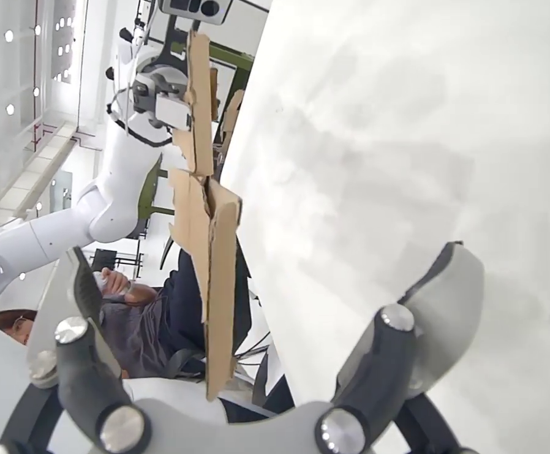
1. Depth reading at pixel x=253, y=393 (centimetres)? Reply in plain English.
From where the picture was taken, pixel x=253, y=393 is about 85.6 cm away.
2. Is it pixel x=264, y=158 or pixel x=507, y=383 that's farther from the camera? Reply in plain English.
Of pixel x=264, y=158 and pixel x=507, y=383, the camera is farther from pixel x=264, y=158.
3. distance pixel x=493, y=113 and pixel x=507, y=383
Give it in centimetres. Reply in plain English.
The real-world distance between pixel x=493, y=113 and pixel x=507, y=383 is approximately 15.9 cm.
4. how about pixel x=445, y=24, is it farther than 43 cm from the camera
no
5. the depth at pixel x=321, y=117 (centimetres)? Reply in plain English.
From the viewpoint of this photo, pixel x=321, y=117 is 36.6 cm away.
6. Ranking pixel x=493, y=113 and pixel x=367, y=374 by distance from the camera, which comes out farther? Reply in plain English.
Seen from the camera, of pixel x=493, y=113 and pixel x=367, y=374 the further one is pixel x=493, y=113.
